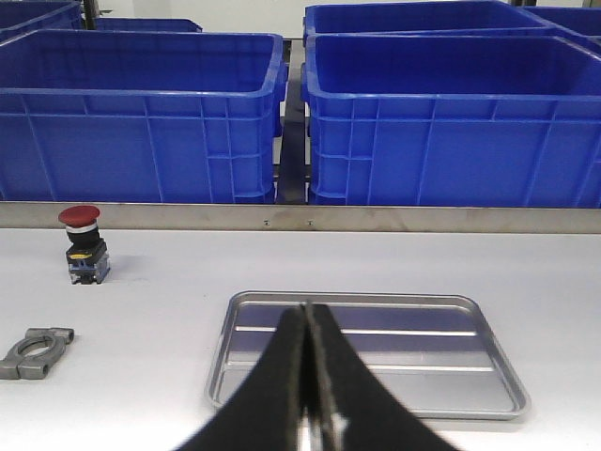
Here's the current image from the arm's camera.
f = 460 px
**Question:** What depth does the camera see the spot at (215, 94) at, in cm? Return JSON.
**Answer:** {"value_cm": 52.3}

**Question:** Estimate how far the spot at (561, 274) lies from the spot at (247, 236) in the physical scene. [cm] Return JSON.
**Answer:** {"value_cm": 36.4}

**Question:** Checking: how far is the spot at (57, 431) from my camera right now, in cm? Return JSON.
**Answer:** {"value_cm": 32.2}

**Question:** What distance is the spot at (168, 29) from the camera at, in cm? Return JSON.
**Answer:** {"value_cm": 200.5}

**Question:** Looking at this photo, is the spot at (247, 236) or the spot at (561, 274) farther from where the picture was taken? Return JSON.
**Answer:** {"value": "spot at (247, 236)"}

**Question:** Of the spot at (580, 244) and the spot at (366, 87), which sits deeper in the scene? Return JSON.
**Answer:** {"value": "spot at (366, 87)"}

